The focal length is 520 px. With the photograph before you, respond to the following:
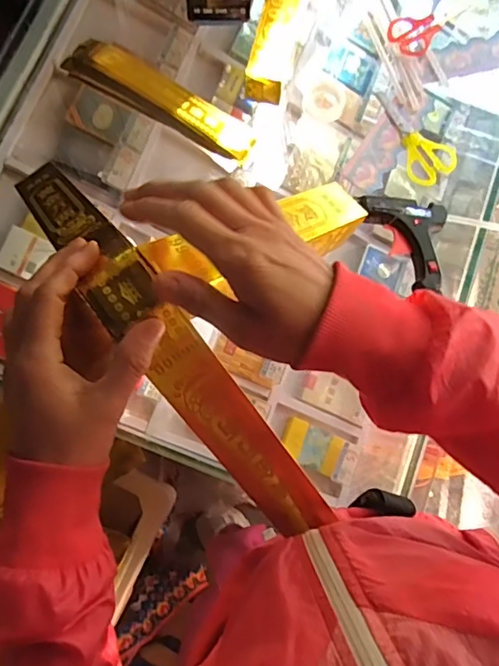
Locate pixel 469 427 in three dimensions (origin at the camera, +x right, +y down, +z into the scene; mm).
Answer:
(115, 50, 283)

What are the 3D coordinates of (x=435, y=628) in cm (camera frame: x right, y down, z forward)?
(7.8, 12.5, 22.3)

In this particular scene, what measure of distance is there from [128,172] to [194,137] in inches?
4.09

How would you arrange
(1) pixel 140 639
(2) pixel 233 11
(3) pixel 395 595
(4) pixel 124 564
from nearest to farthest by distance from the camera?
(3) pixel 395 595 < (2) pixel 233 11 < (4) pixel 124 564 < (1) pixel 140 639

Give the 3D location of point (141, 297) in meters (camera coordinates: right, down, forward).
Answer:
(-0.065, -0.021, 0.309)

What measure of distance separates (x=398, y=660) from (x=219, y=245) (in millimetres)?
207

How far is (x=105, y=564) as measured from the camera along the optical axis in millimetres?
310

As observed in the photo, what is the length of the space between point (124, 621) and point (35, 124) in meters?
0.878

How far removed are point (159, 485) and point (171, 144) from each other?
58.3 cm

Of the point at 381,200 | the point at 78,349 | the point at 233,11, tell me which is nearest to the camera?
the point at 78,349

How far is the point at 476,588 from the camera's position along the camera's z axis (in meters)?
0.238

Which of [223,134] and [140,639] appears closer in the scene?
[223,134]

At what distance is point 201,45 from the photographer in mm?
709

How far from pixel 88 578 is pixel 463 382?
235mm

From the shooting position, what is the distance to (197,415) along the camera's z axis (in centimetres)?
34.3

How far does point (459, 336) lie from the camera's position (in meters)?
0.285

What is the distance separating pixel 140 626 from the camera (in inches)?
38.45

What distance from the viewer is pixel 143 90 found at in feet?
1.943

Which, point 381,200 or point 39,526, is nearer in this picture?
point 39,526

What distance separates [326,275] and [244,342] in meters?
0.058

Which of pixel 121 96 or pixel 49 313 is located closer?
pixel 49 313

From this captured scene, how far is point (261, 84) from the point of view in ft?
1.932

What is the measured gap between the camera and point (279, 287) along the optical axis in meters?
0.279
